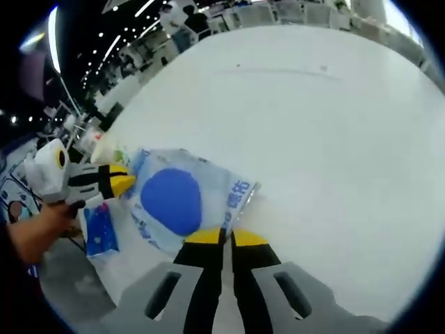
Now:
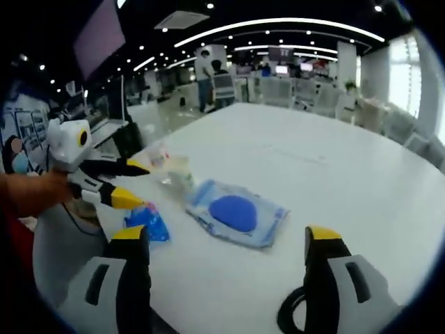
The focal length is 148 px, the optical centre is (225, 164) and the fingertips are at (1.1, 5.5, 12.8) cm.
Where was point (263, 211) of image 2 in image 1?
[210, 191]
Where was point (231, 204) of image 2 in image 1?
[164, 186]
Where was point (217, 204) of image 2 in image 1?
[149, 188]
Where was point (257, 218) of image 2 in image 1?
[202, 208]
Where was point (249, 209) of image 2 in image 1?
[189, 191]
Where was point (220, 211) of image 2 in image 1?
[151, 200]
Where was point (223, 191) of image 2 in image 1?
[161, 162]
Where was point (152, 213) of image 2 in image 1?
[102, 214]
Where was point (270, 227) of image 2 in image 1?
[221, 224]
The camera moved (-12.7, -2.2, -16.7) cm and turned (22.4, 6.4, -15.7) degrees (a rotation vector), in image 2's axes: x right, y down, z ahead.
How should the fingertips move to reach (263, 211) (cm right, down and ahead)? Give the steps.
In image 1: (210, 191)
Lens distortion: small
Without the rotation = (210, 191) rotated by (-22.4, -6.4, 15.7) degrees = (172, 251)
Shift in x = 172 - 263 = -91 px
Pixels from centre = 172 - 225 = -53 px
Depth = (focal length × move right - pixels from centre × move ahead) / shift = (148 × (-12.7) - (-53) × (-16.7)) / (-91) = (-1879.6 - 885.1) / (-91) = -2764.7 / (-91) = 30.4 cm
Right of the camera ≈ 8.2 cm
Down from the camera ≈ 10.2 cm
Offset = (right, down, depth) - fingertips = (8.2, 10.2, 30.4) - (1.1, 5.5, 12.8) = (7.1, 4.7, 17.6) cm
Between the fingers? no
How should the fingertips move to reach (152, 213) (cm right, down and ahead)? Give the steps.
In image 1: (102, 214)
Lens distortion: too large to triangulate
Depth by eye ≈ 31.1 cm
Right of the camera ≈ -17.5 cm
Down from the camera ≈ 11.8 cm
Offset = (right, down, depth) - fingertips = (-17.5, 11.8, 31.1) - (1.1, 5.5, 12.8) = (-18.6, 6.3, 18.3) cm
Between the fingers? no
